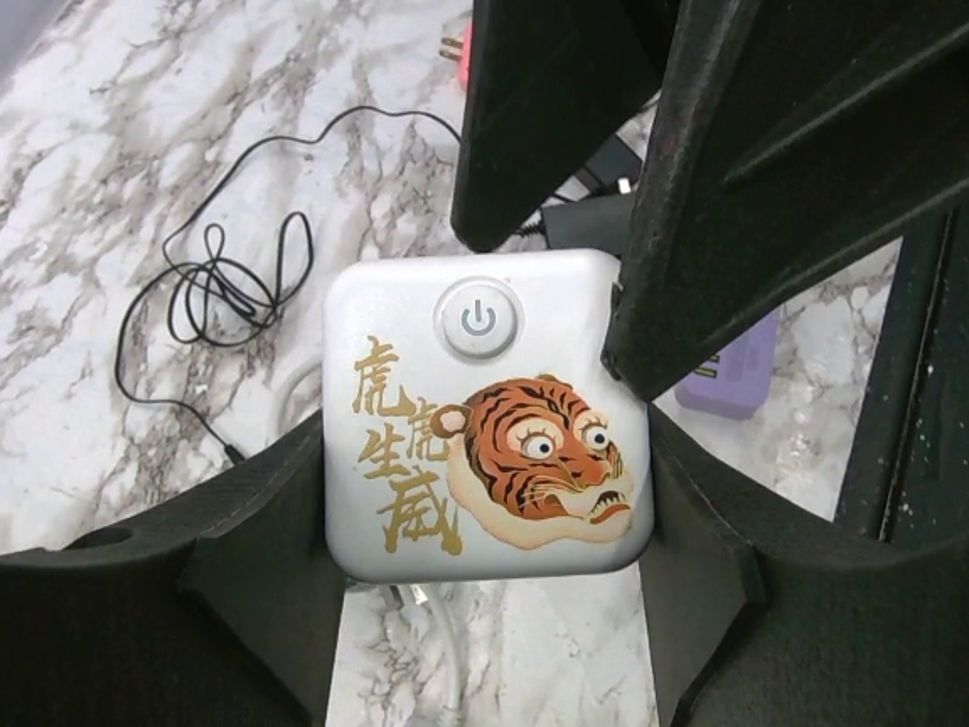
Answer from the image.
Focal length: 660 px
distance from camera to the round button: 11 centimetres
